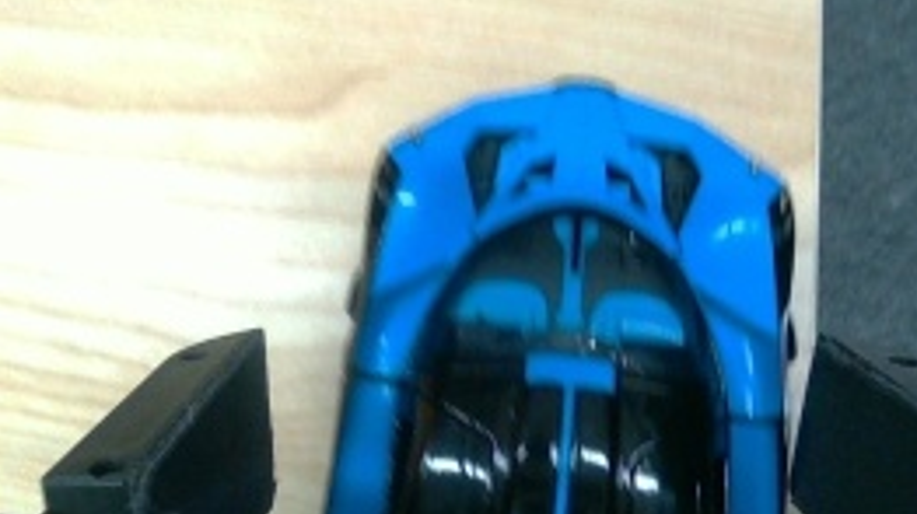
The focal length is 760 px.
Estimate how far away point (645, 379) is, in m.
0.087
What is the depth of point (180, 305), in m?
0.143
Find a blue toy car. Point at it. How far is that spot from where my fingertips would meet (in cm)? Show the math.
Where the fingertips would meet: at (517, 389), depth ≈ 11.2 cm
Blue toy car: at (502, 414), depth ≈ 8.4 cm
Ahead = object depth - fingertip depth = 8.4 - 11.2 = -2.8 cm
Right of the fingertips ≈ -0.4 cm
Down from the fingertips ≈ 0.1 cm
Distance = √(ahead² + right² + down²) = √((-2.8)² + (-0.4)² + 0.1²) = 2.8 cm
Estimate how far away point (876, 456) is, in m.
0.082
